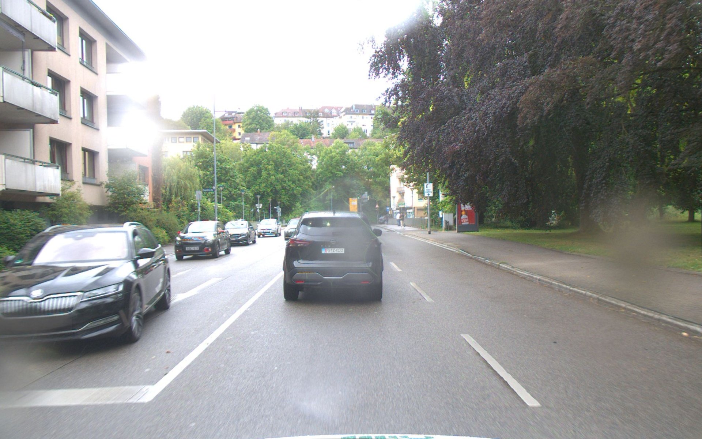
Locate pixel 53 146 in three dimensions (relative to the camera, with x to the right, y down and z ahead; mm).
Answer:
(-13386, -2941, 26052)

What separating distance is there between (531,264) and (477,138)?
567cm

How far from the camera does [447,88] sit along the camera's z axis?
985 inches

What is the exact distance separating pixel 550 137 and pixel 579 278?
1300cm

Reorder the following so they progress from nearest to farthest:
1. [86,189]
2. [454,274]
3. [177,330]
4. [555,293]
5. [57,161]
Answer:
[177,330]
[555,293]
[454,274]
[57,161]
[86,189]

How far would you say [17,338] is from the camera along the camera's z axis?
696 centimetres

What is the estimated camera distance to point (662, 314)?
30.1 feet

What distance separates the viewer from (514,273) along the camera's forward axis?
16172 mm

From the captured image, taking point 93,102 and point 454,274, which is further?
point 93,102

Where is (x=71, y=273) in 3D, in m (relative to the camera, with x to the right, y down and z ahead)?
(-3.40, 0.66, 7.03)

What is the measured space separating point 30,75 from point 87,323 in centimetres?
1787

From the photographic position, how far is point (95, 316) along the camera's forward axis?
23.1ft

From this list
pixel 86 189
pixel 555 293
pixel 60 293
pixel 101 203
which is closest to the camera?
pixel 60 293

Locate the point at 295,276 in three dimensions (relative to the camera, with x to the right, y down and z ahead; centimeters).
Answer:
(-103, 97, 991)

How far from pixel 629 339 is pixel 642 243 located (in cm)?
1482

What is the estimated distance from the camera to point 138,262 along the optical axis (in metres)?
7.94

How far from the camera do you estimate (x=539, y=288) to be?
1306 centimetres

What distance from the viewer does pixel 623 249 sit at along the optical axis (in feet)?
62.1

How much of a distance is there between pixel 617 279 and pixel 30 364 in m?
11.3

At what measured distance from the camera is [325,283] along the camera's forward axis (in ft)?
32.7

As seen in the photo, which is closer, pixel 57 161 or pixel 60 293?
pixel 60 293

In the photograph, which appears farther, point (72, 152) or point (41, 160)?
point (72, 152)

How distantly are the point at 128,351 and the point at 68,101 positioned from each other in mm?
23776
